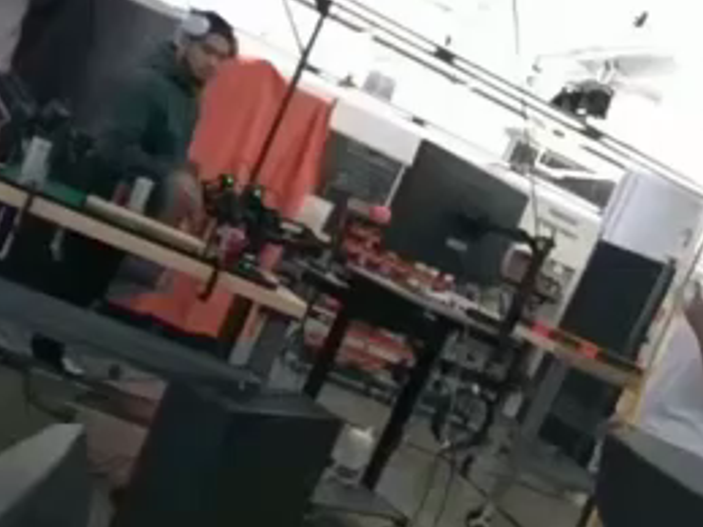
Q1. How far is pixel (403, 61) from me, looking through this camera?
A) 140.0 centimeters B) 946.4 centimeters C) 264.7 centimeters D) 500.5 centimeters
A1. D

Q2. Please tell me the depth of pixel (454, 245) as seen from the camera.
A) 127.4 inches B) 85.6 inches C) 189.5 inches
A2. A

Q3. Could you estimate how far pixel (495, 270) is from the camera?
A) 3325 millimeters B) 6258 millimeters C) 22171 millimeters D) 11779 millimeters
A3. A

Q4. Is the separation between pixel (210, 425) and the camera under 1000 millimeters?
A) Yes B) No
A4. B

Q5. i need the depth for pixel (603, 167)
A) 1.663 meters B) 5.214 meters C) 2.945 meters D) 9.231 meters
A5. B

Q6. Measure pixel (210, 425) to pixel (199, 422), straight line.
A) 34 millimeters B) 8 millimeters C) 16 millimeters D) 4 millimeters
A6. A

